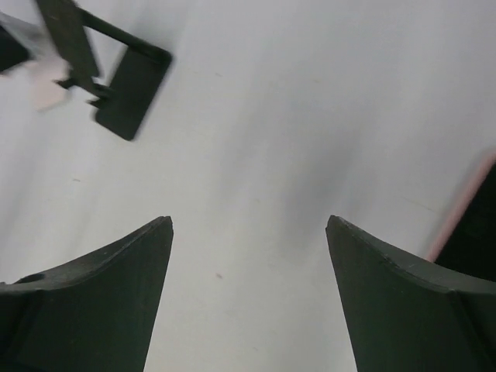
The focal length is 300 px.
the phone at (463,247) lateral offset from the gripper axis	right by 0.169 metres
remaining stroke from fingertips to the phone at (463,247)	0.032 metres
